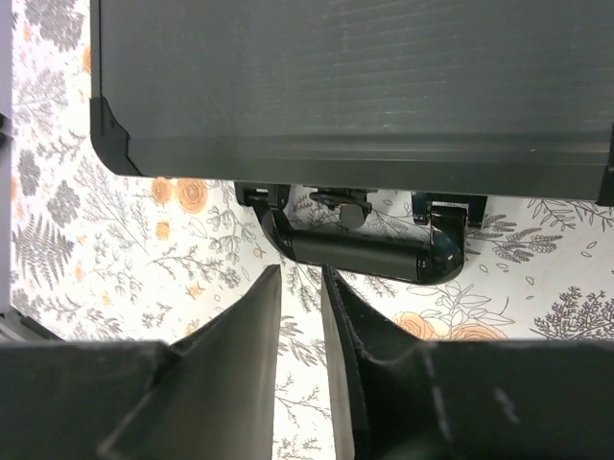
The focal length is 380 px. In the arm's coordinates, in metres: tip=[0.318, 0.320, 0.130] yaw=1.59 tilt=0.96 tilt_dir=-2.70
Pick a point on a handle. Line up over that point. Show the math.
Handle: pixel (365, 254)
Spot straight below the gripper: (380, 253)
Gap right in the image ≈ -0.010 m
Gap up in the image ≈ -0.001 m
Image right, in the arm's axes = (cos(yaw), sin(yaw)) = (cos(1.59), sin(1.59)) = (-0.019, 1.000)
Image up, in the arm's axes = (-sin(yaw), cos(yaw)) = (-1.000, -0.019)
Move = gap right × image right + gap up × image up = -0.010 × (-0.019, 1.000) + (-0.001) × (-1.000, -0.019) = (0.001, -0.010) m
New position = tip + move = (0.318, 0.320) + (0.001, -0.010) = (0.319, 0.310) m
Length of the move = √(0.001² + (-0.010)²) = 0.010 m
Lined up before the move (within 0.02 m)? 0.010 < 0.02, so yes
